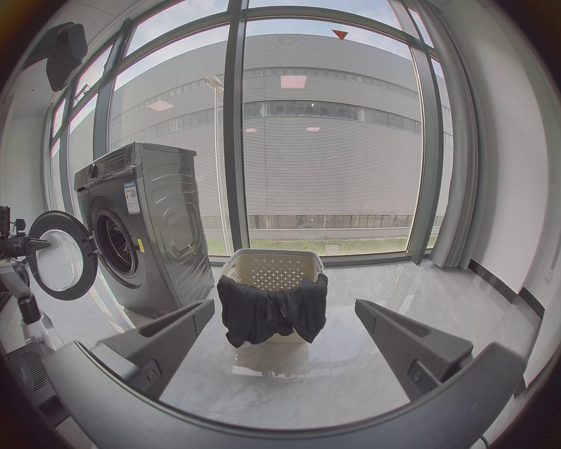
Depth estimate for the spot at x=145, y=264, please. I'd say 459 millimetres.
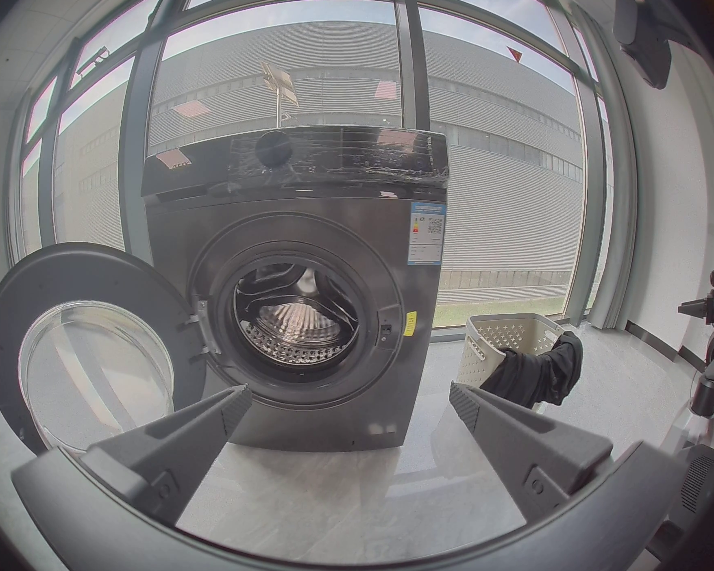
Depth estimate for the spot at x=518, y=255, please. I'd say 1116 millimetres.
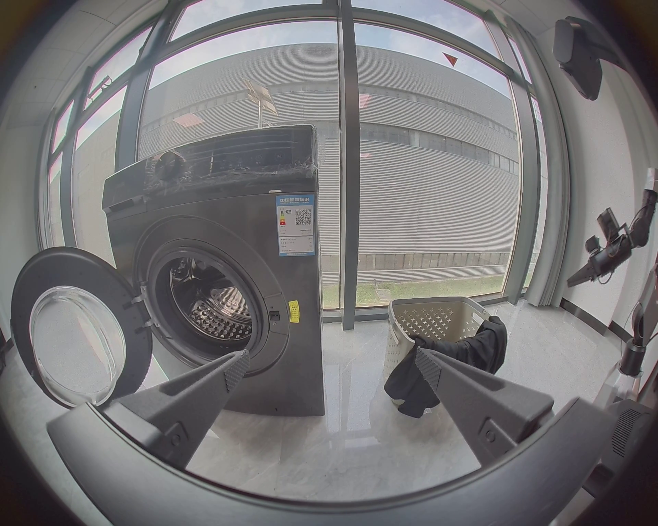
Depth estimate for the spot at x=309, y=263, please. I'd say 330 millimetres.
